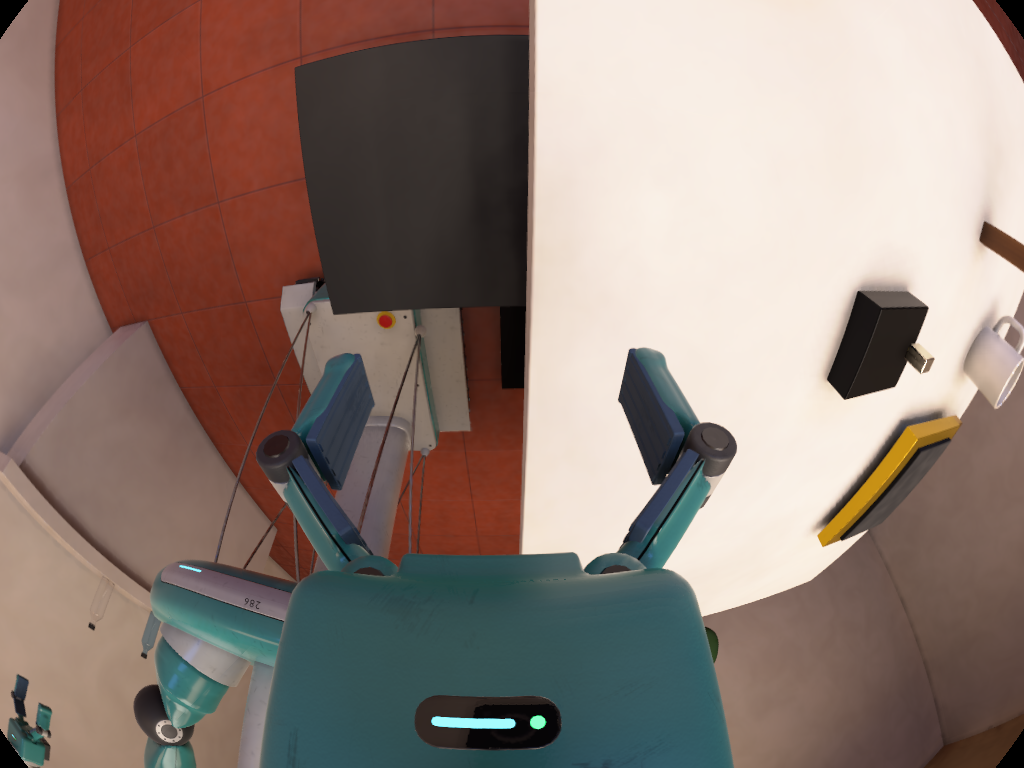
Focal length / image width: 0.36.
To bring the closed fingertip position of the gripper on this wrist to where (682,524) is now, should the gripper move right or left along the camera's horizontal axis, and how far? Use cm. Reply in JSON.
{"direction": "right", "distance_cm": 4.8}

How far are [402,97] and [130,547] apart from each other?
1.703 meters

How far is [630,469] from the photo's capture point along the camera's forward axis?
0.305 meters

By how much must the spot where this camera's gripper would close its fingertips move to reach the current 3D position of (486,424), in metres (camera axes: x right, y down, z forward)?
(-0.087, 0.152, 1.224)

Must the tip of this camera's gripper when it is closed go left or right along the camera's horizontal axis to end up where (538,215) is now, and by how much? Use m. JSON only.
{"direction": "right", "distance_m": 0.020}

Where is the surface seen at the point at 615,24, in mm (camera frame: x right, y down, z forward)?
(49, -169, 112)

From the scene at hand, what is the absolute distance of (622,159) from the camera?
15.7 centimetres

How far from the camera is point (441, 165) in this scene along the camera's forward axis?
40.5 cm

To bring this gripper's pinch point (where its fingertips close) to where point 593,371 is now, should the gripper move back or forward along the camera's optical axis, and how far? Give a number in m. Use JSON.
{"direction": "forward", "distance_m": 0.102}

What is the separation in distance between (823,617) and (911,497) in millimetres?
1645

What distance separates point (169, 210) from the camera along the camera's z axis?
0.753 meters

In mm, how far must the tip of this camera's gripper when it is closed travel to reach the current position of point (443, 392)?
945

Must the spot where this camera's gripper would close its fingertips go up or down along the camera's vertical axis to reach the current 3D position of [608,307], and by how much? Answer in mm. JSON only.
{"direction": "up", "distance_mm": 42}

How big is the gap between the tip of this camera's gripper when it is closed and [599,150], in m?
0.123

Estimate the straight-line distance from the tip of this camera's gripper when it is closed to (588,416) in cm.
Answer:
14.3

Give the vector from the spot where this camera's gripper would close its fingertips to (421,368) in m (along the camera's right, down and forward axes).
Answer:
(-0.225, -0.037, 0.798)

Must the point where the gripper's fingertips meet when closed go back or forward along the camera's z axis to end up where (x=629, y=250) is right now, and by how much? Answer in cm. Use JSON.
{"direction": "forward", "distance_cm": 5.2}

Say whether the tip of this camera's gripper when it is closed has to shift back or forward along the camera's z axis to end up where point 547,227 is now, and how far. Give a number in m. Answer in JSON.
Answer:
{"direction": "forward", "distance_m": 0.044}

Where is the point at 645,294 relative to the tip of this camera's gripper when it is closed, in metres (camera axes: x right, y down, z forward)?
(0.085, -0.049, 0.068)

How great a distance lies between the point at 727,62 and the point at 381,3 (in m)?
0.949
